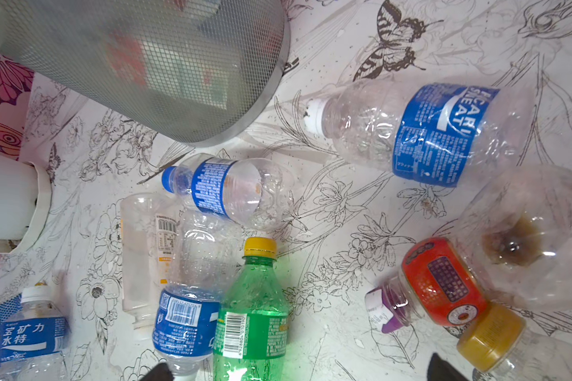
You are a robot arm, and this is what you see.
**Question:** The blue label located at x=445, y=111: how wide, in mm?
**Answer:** 46mm.

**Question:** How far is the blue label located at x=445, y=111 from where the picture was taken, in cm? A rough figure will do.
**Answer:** 17cm.

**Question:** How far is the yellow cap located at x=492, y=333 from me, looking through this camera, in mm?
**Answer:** 157mm.

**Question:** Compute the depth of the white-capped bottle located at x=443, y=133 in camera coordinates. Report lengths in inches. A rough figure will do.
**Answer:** 7in.

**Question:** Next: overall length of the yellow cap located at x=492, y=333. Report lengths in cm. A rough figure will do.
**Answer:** 4cm.

